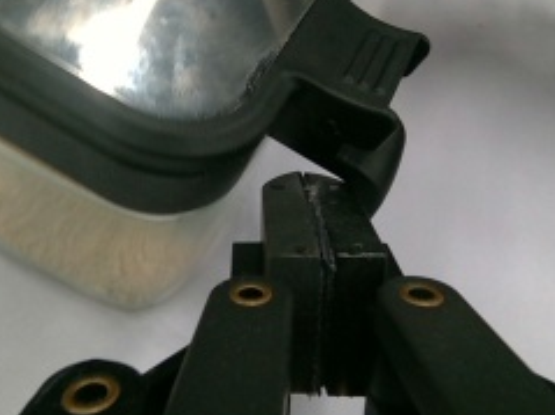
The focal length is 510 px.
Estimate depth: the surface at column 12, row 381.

Around 12.5 cm.

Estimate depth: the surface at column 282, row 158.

Around 18.4 cm.

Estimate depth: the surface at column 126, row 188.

Around 8.2 cm.

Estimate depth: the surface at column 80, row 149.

Around 7.5 cm.

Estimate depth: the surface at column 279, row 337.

Around 6.6 cm.

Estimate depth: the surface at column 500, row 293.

Around 19.0 cm.

